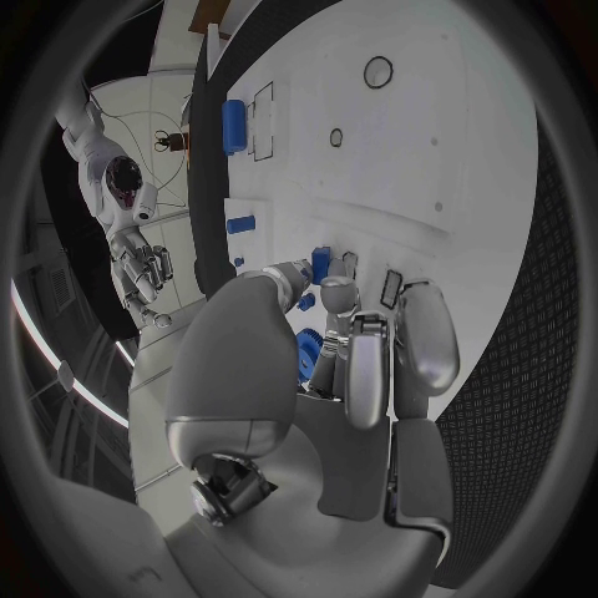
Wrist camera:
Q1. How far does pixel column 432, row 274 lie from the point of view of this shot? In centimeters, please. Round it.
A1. 9 cm

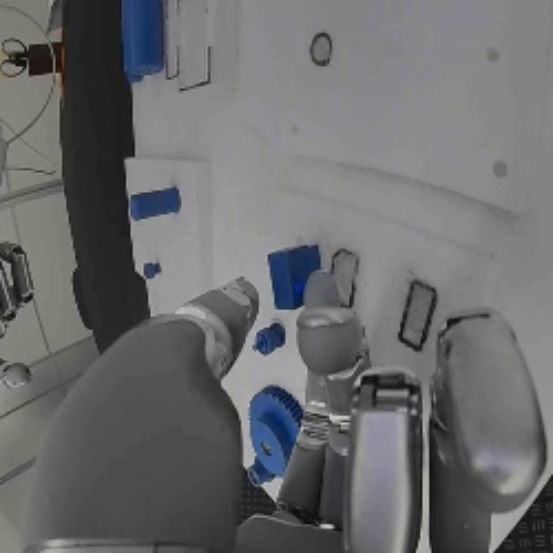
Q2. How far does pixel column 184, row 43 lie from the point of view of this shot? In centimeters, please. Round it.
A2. 18 cm

